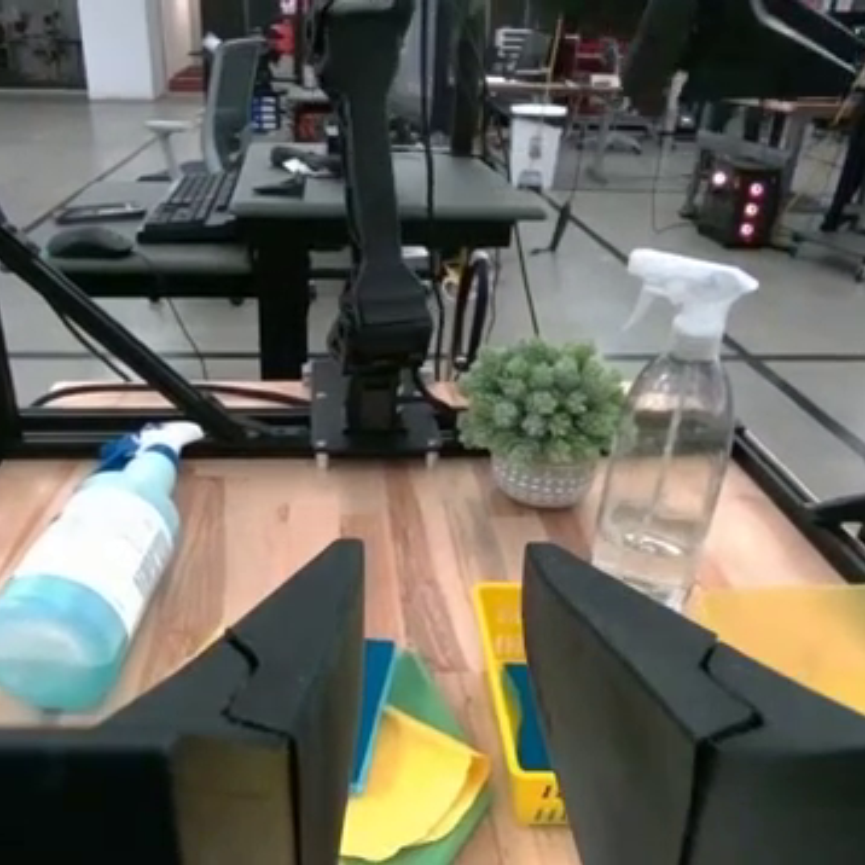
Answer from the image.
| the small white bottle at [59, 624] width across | 8.0 cm |
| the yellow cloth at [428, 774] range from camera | 43.9 cm |
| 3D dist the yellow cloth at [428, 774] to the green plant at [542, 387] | 32.3 cm |
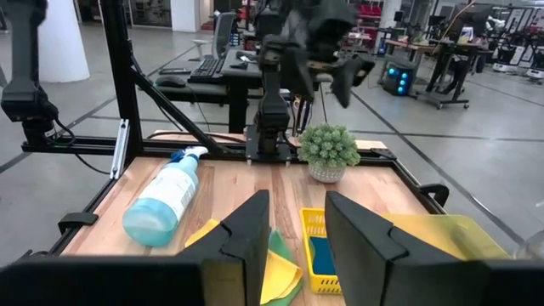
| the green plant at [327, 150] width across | 13.2 cm |
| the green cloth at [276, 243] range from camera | 49.8 cm |
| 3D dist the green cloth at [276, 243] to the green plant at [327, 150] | 25.5 cm |
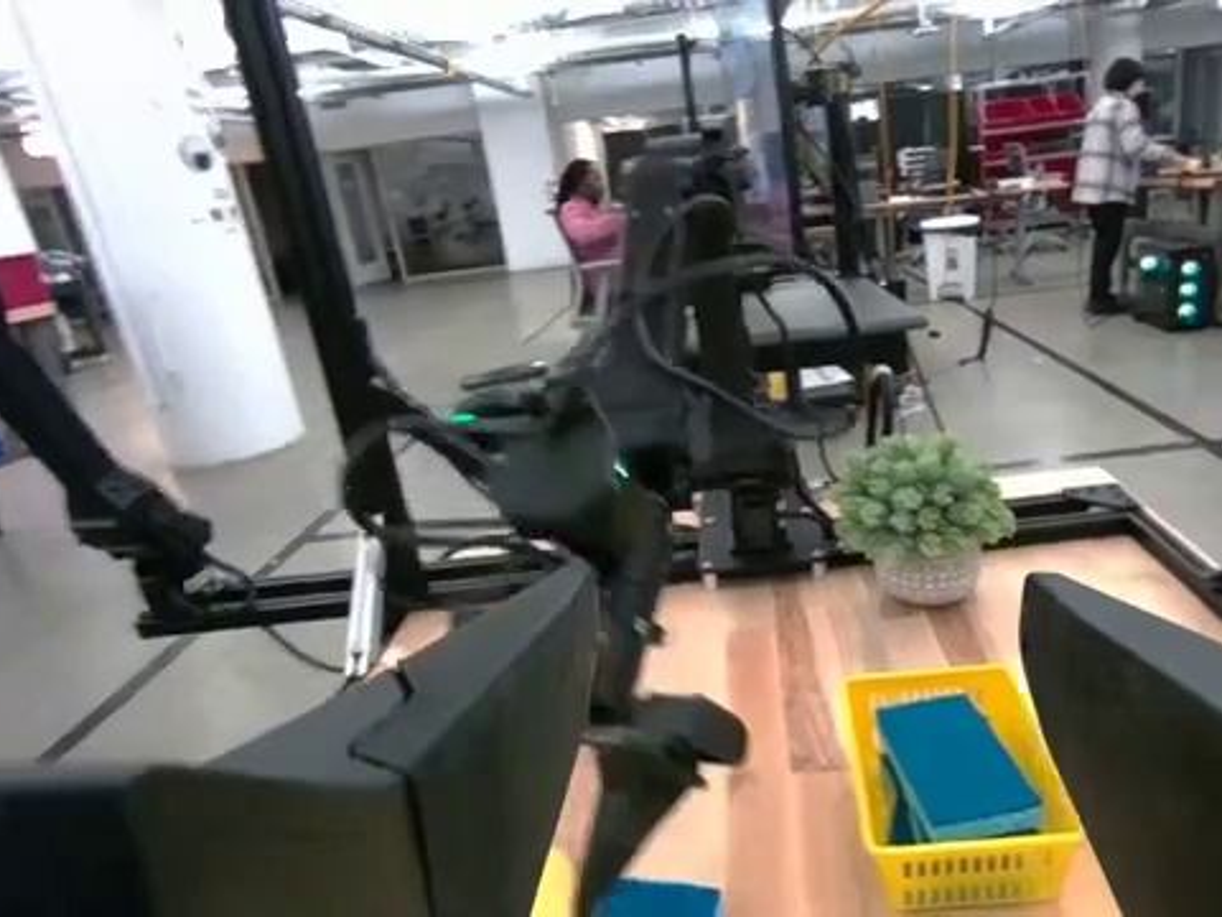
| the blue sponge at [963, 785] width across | 6.8 cm |
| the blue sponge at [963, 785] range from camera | 46.0 cm |
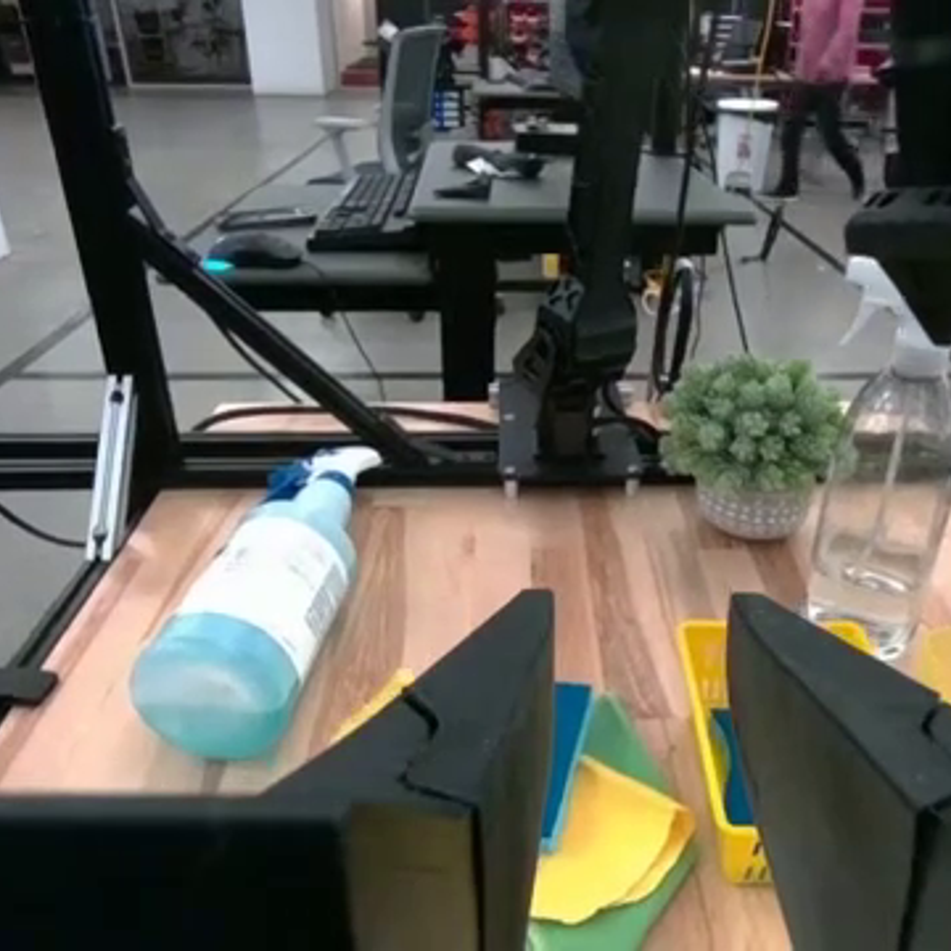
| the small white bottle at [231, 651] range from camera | 46.3 cm |
